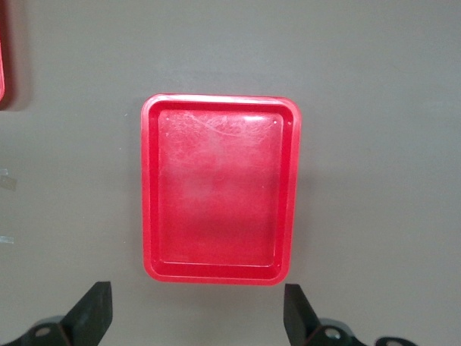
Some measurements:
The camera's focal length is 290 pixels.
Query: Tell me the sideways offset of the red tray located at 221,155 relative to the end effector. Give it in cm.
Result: I'd say 1.6 centimetres right.
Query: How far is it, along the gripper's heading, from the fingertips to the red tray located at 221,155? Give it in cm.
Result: The red tray located at 221,155: 36.7 centimetres.
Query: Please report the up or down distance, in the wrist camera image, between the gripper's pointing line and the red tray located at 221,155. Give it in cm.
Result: 6.8 centimetres up in the tool frame.
